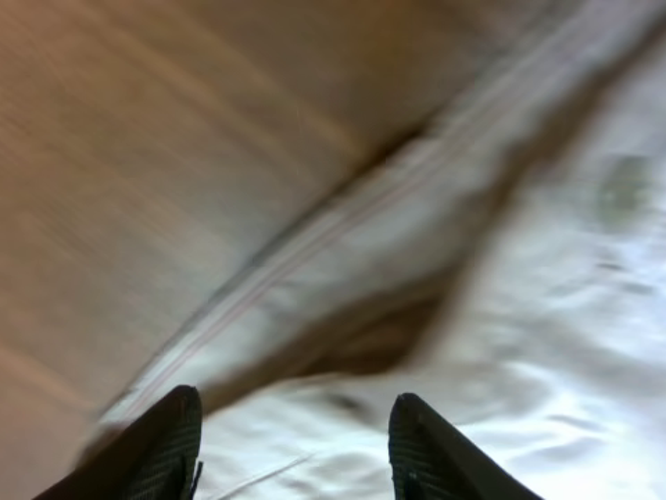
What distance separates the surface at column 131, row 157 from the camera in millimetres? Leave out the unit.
142
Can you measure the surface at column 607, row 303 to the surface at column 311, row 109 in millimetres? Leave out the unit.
106
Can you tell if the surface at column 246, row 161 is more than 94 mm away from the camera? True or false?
True
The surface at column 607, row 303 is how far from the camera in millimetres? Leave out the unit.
142
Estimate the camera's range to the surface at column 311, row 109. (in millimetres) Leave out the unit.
129
